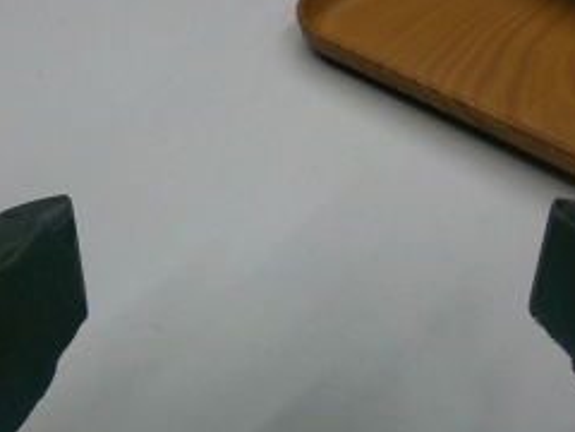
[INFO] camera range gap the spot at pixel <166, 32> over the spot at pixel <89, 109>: 4 centimeters.
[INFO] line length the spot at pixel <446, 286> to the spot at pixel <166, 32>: 19 centimeters.
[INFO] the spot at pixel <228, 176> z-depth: 18 centimeters.
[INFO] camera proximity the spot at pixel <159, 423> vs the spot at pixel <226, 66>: The spot at pixel <159, 423>.
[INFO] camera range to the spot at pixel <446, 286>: 15 centimeters.
